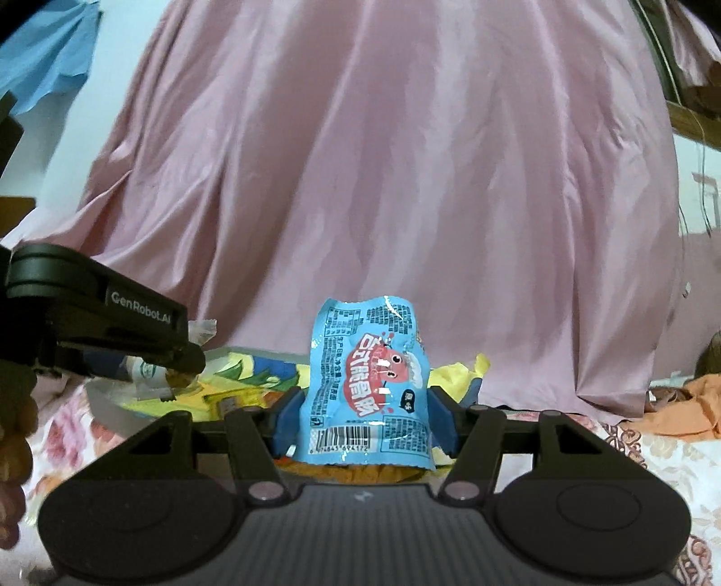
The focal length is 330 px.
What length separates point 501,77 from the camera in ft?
1.210

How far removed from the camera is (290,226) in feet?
1.752

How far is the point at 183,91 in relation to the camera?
441 millimetres

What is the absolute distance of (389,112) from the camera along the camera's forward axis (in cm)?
43.5

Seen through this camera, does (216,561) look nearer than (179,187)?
Yes

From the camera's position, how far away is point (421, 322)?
0.477 m

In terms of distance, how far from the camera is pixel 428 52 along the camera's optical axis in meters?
0.379

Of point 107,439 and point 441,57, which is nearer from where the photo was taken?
point 107,439

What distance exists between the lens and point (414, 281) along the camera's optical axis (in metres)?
0.458

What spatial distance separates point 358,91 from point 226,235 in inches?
13.17

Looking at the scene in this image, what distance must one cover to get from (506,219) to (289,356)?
356 mm

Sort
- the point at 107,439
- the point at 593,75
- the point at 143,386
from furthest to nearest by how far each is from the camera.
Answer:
the point at 593,75 → the point at 107,439 → the point at 143,386

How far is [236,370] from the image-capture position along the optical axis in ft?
1.447

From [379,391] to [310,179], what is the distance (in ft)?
1.570

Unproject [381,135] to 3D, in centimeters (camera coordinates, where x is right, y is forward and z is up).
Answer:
(2.4, 45.0, 26.5)

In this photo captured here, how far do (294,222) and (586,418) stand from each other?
19.66 inches

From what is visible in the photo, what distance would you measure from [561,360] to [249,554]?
1.796 ft

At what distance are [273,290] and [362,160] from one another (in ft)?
0.828

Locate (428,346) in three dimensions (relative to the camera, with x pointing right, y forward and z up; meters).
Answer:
(0.095, 0.486, -0.049)

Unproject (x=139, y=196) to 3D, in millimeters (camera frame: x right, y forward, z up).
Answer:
(-389, 454, 201)

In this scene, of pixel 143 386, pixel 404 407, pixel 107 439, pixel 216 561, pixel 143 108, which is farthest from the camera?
pixel 143 108

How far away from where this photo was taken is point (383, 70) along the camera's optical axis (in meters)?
0.439

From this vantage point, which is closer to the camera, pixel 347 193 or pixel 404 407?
pixel 404 407
